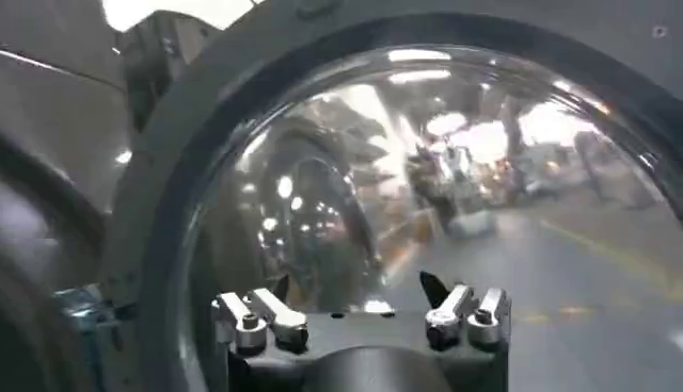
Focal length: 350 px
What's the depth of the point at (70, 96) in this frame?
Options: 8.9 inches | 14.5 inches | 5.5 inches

14.5 inches

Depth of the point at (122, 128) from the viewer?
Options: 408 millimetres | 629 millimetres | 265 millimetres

408 millimetres

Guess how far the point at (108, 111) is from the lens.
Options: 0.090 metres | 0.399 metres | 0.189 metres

0.399 metres

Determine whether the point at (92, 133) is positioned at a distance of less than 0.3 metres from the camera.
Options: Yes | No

No

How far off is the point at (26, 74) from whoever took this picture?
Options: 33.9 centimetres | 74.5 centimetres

33.9 centimetres

